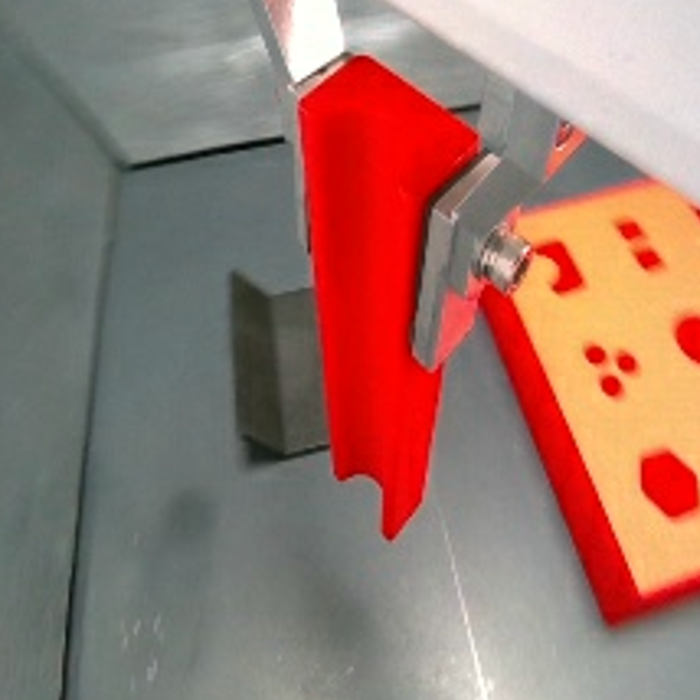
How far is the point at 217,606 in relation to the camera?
12.81 inches

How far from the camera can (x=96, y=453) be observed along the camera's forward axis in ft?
1.256

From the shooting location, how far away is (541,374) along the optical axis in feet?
1.141

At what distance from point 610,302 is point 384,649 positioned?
240 mm

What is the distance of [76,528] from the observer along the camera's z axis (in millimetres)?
354

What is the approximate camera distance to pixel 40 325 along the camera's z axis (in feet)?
1.298

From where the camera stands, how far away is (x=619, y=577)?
0.948 feet

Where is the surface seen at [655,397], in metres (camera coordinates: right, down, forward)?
(0.198, 0.023, 0.329)

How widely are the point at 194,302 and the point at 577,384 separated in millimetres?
313

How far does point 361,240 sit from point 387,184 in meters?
0.024

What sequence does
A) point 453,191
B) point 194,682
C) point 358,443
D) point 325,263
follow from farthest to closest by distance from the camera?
point 194,682
point 358,443
point 325,263
point 453,191

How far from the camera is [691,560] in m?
0.278

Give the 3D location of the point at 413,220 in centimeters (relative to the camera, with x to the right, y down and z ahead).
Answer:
(1.5, -2.3, 12.4)

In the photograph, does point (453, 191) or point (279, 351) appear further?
point (279, 351)

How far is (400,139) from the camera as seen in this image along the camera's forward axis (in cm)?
12.7

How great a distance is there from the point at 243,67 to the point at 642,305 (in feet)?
1.362

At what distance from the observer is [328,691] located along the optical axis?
0.299m

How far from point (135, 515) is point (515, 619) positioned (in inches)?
10.32

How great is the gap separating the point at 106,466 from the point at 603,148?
518 mm

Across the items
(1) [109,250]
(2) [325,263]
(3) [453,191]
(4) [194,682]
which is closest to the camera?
(3) [453,191]

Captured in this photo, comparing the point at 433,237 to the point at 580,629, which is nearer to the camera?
the point at 433,237

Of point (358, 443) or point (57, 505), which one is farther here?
point (57, 505)

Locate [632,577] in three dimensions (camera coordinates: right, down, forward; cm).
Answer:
(15.5, 9.4, 27.6)
